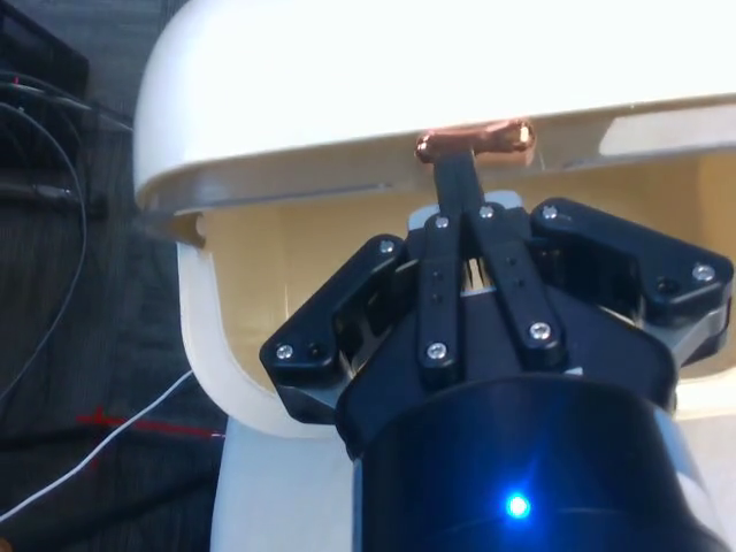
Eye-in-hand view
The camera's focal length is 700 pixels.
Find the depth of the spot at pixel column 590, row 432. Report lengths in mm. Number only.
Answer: 119
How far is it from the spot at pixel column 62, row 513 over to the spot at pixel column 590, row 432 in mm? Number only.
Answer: 1486
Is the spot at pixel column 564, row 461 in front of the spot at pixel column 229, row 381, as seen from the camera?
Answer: Yes.
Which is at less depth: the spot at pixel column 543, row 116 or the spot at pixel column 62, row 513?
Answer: spot at pixel column 543, row 116
